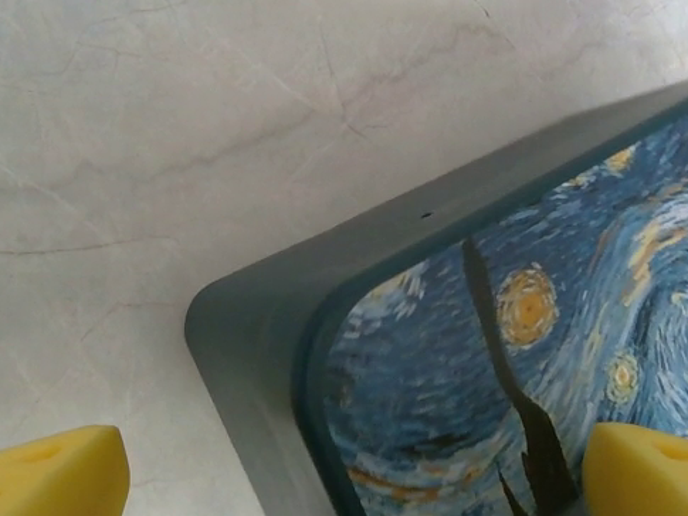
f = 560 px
Prompt: what depth is the tin at (613,302) at
Measure in cm. A rough figure will do. Answer in a sentence.
Response: The picture puts the tin at (613,302) at a depth of 10 cm.

Prompt: Measure the tin at (613,302) to the spot at (61,159), straight line. Measure in cm. A rough figure will do. Answer in a sentence.
Response: The direct distance between the tin at (613,302) and the spot at (61,159) works out to 12 cm.

Prompt: please estimate depth for the spot at (335,430)
Measure in cm. A rough figure will do. Answer in a sentence.
Response: The z-distance from the camera to the spot at (335,430) is 7 cm.

